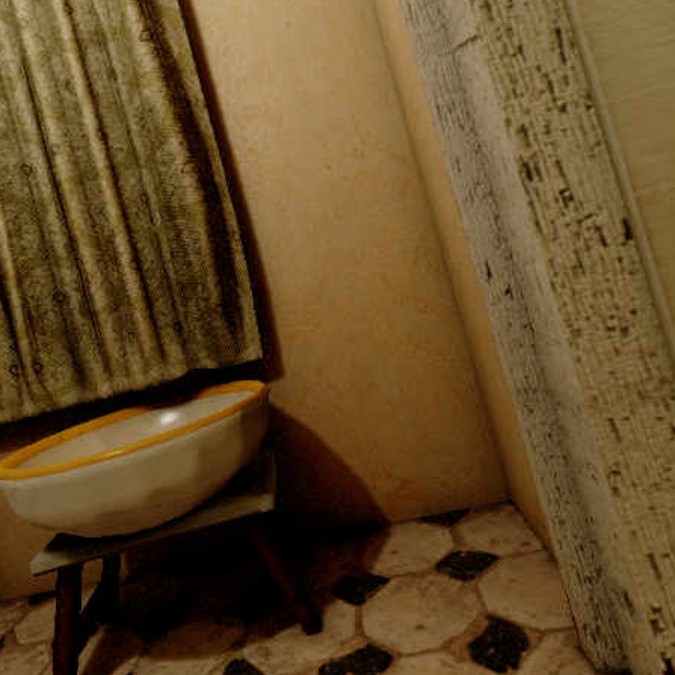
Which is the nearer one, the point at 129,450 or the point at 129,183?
the point at 129,450

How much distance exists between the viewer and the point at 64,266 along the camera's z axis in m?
1.56

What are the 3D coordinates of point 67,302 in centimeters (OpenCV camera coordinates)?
(-92, -12, 156)

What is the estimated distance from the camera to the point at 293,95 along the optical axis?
153 cm

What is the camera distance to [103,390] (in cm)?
155

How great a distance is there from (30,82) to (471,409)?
180 centimetres

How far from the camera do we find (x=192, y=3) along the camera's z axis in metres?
1.51

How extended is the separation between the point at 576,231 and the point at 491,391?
78cm

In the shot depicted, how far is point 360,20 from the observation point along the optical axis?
1.49 m

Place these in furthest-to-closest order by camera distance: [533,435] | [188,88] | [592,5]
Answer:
[188,88]
[533,435]
[592,5]

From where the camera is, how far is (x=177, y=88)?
1.41 m

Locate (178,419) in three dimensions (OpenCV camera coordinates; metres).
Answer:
(-0.53, 0.26, 1.60)

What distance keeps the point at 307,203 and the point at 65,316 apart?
898 mm

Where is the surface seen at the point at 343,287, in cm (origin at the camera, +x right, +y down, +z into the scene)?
(1, -17, 158)

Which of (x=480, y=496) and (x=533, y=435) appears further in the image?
(x=480, y=496)

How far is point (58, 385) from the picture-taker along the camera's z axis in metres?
1.53

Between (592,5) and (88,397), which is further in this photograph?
(88,397)

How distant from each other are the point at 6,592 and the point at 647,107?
2299 mm

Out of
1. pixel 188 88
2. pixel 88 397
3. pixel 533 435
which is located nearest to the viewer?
pixel 533 435

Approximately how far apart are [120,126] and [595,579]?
1.71 metres

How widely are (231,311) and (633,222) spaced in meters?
1.10

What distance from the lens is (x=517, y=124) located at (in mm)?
722

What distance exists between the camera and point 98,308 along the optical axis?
1521 millimetres
